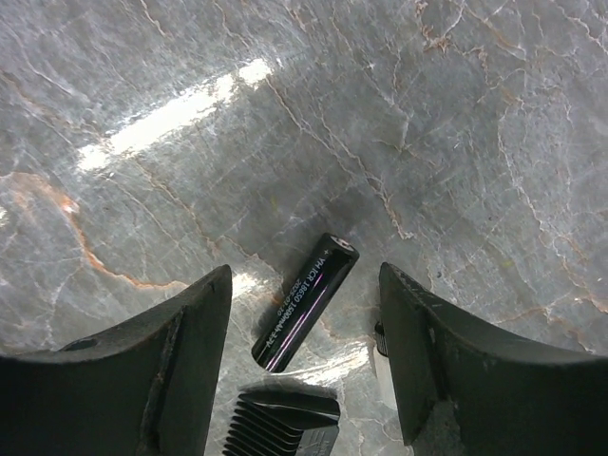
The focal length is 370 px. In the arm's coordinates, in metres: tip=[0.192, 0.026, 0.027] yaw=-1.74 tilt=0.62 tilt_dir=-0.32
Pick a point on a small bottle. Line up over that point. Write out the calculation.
Small bottle: pixel (332, 258)
Spot straight below the gripper: (303, 267)
Error right in the picture ≈ 0.012 m
Error up in the picture ≈ 0.004 m
Picture right, in the arm's axes = (cos(yaw), sin(yaw)) = (cos(-1.74), sin(-1.74)) = (-0.168, -0.986)
Picture up, in the arm's axes = (-sin(yaw), cos(yaw)) = (0.986, -0.168)
Move = error right · picture right + error up · picture up = 0.012 · (-0.168, -0.986) + 0.004 · (0.986, -0.168) = (0.002, -0.013) m
Goal = tip + move = (0.192, 0.026) + (0.002, -0.013) = (0.194, 0.013) m
Distance to move = √(0.002² + (-0.013)²) = 0.013 m
Lined up already (within 0.02 m)? 0.013 < 0.02, so yes
